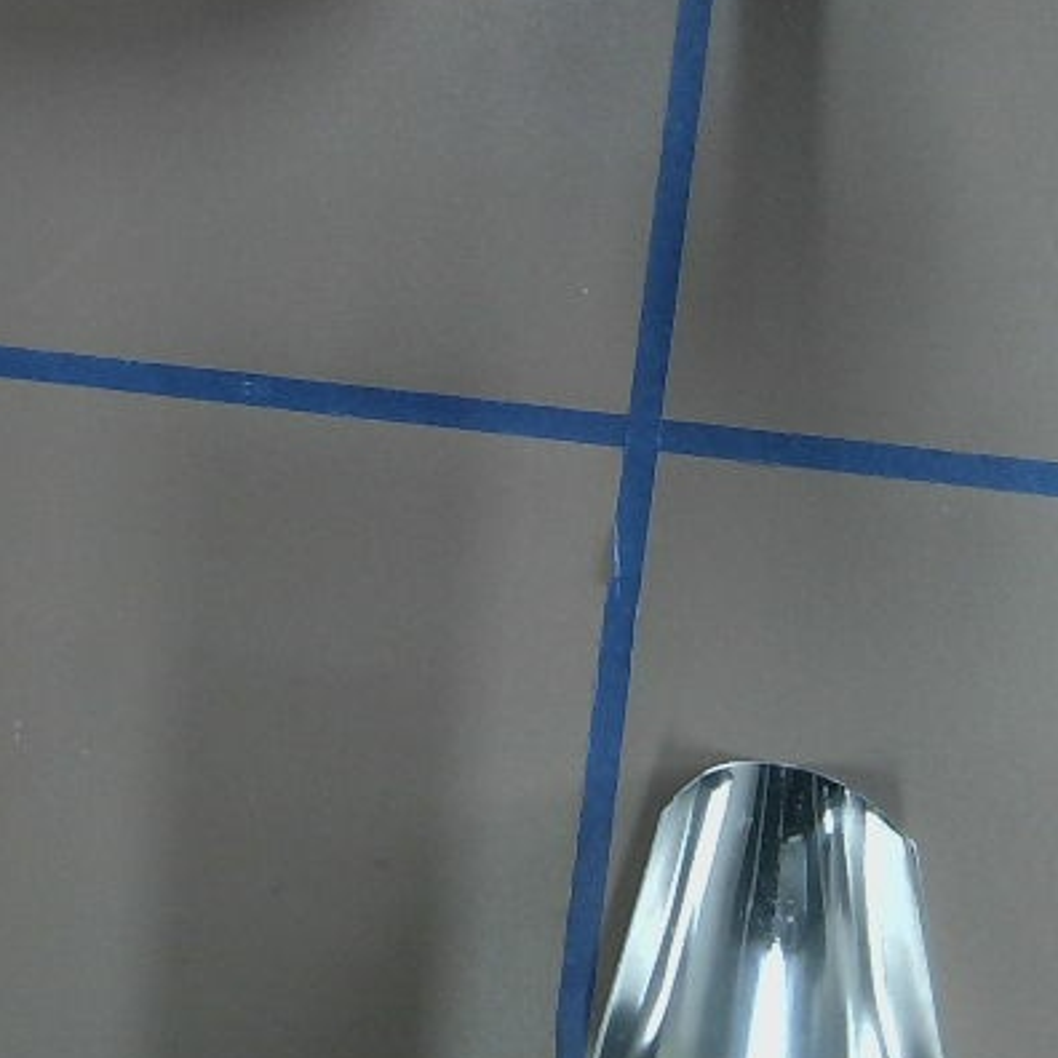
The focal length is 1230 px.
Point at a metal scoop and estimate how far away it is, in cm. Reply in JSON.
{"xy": [770, 1003], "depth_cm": 34.0}
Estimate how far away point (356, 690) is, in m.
0.376
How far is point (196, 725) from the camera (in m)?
0.379
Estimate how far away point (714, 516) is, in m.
0.370
